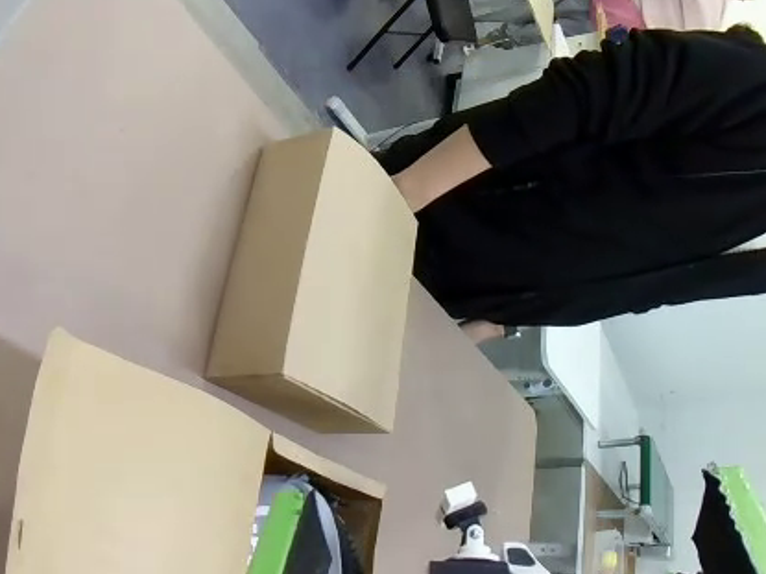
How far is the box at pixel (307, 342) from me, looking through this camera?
Around 53.2 cm.
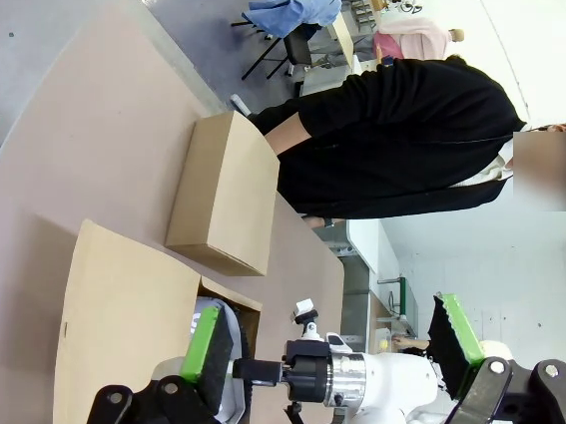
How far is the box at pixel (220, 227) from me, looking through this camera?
Around 53.2 cm.
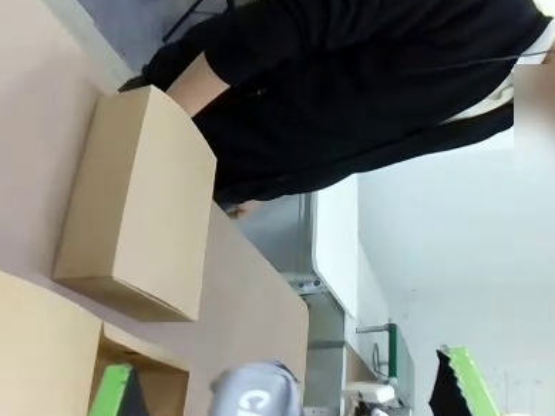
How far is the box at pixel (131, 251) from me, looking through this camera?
Around 53.2 cm.
